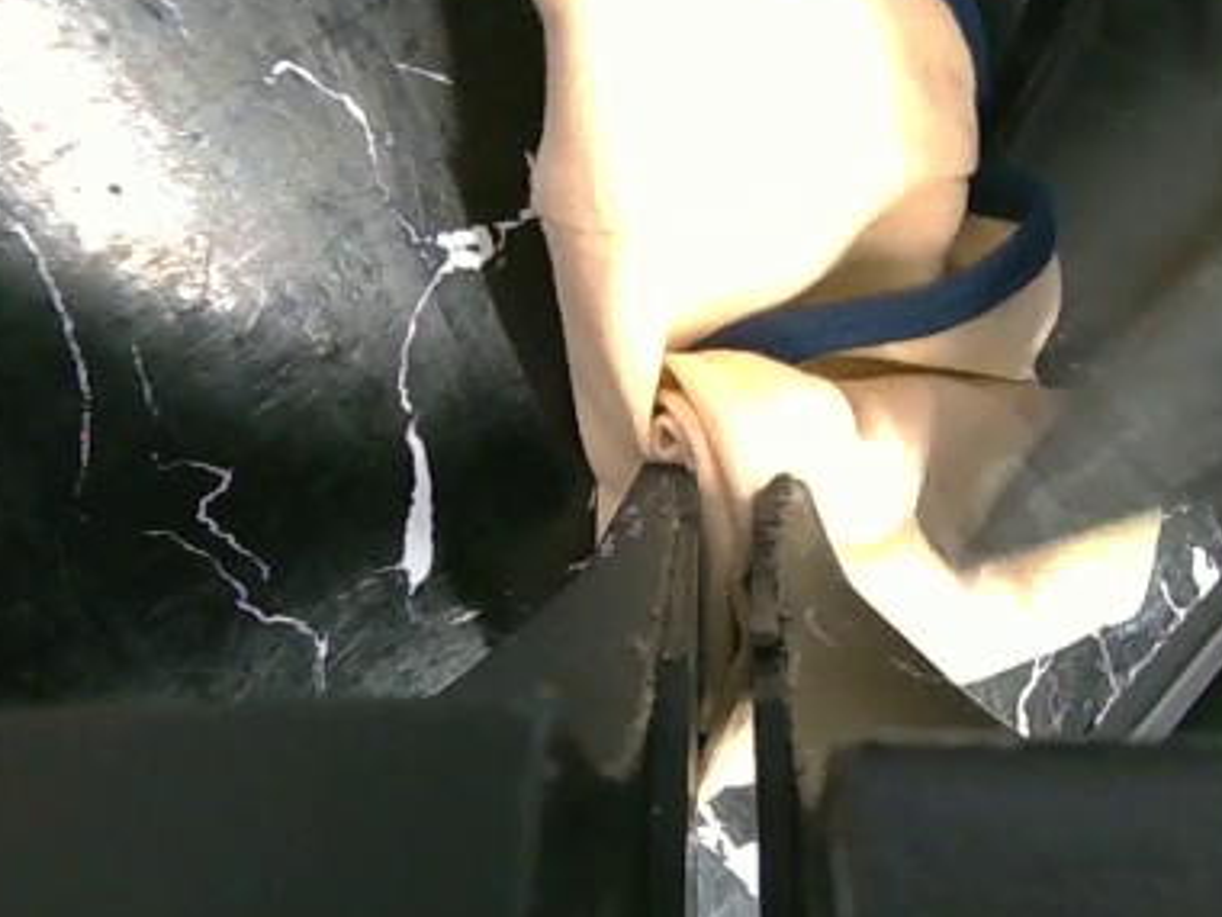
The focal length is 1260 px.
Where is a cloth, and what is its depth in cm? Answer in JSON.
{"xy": [773, 239], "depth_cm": 13.9}
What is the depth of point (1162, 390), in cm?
13.2
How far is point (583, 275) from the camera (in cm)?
13.3
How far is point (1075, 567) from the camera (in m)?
0.170
